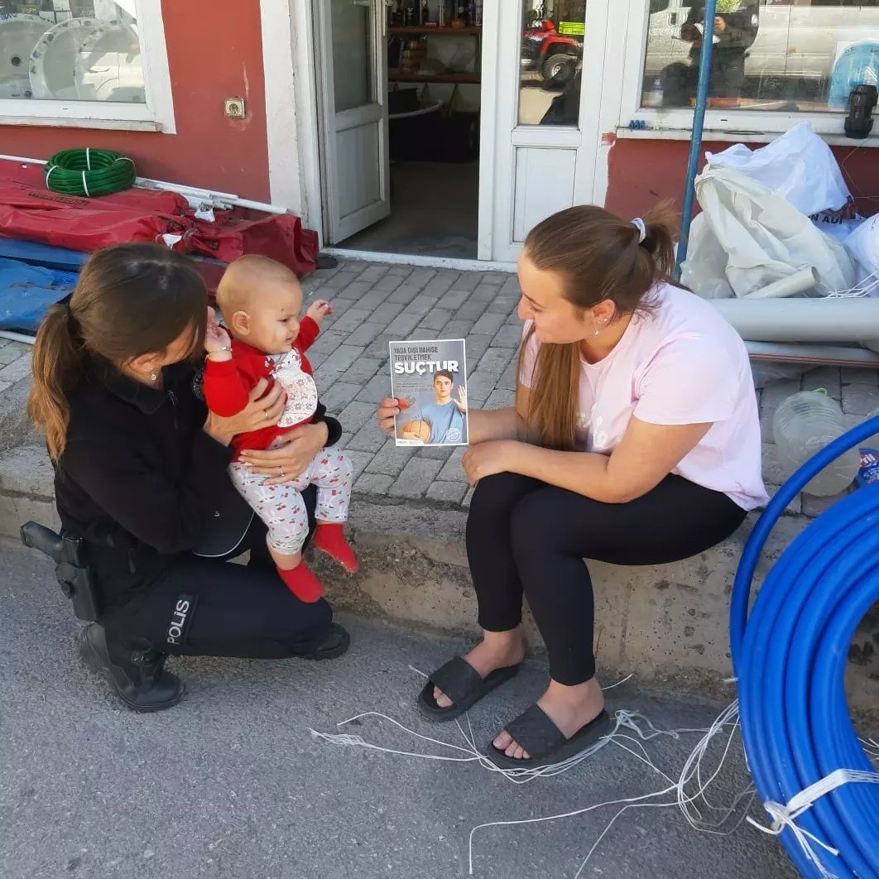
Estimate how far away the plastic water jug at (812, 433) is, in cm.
293.3
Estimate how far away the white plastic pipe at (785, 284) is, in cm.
345.7
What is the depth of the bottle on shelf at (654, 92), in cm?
477.7
